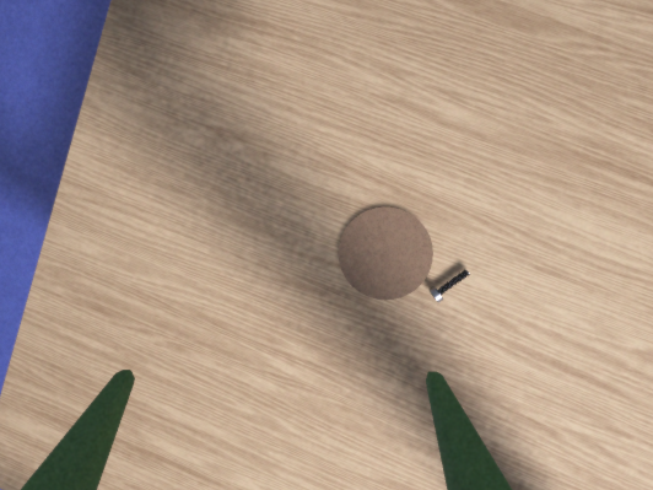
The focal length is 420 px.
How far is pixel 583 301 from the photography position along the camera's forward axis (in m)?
0.371

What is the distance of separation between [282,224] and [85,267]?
0.212 meters

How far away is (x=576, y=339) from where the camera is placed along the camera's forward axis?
1.234ft

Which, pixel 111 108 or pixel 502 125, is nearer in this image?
pixel 502 125

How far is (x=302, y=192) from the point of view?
15.35 inches

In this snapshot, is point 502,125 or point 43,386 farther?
point 43,386

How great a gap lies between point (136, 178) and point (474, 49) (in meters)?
0.336

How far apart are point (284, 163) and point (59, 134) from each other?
3.860 feet

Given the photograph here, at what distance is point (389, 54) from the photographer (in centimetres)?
36.6

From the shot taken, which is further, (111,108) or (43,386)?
(43,386)

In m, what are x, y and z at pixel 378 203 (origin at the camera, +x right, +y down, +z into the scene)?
(0.048, -0.039, 0.383)

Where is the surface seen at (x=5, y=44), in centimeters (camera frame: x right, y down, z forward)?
(-96.2, -60.0, 123.1)

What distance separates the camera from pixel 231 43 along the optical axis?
0.381 metres

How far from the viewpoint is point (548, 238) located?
1.210 feet

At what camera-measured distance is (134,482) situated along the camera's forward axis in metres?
0.448

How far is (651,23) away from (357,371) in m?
0.392

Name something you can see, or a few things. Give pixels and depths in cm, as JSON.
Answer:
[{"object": "coaster", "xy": [386, 253], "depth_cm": 38.3}, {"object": "bolt", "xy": [448, 285], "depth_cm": 37.4}]

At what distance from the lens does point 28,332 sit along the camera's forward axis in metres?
0.442
